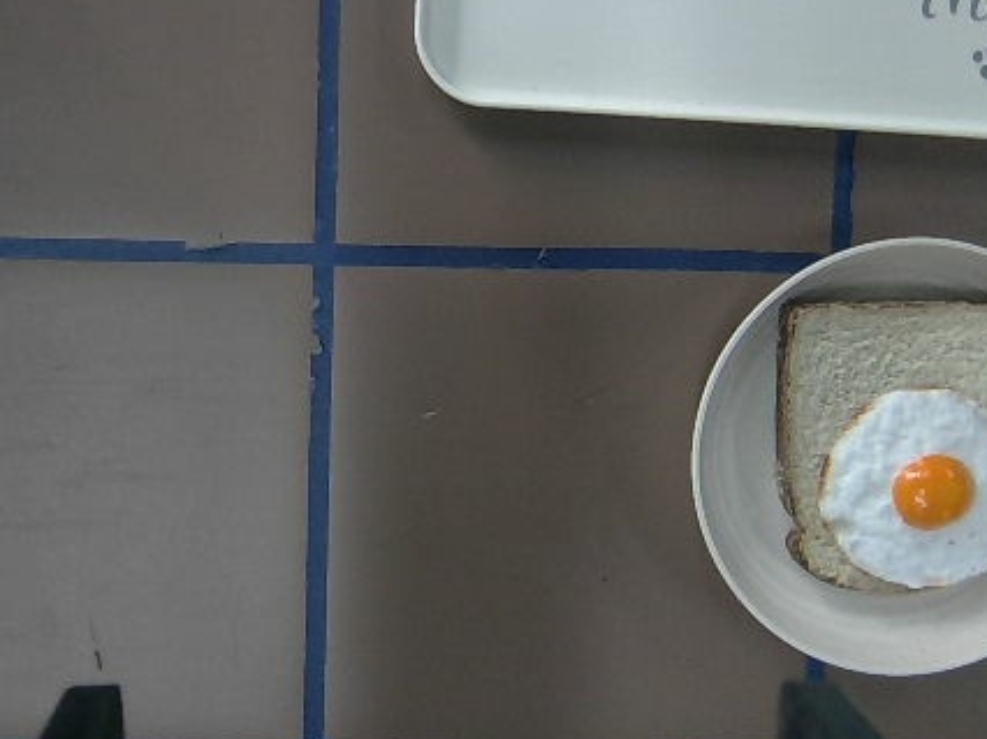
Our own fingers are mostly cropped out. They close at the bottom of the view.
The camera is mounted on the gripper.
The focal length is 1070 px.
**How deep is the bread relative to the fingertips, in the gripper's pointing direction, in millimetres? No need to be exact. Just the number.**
325

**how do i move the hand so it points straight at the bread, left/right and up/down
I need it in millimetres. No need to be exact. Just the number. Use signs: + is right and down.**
[205, -8]

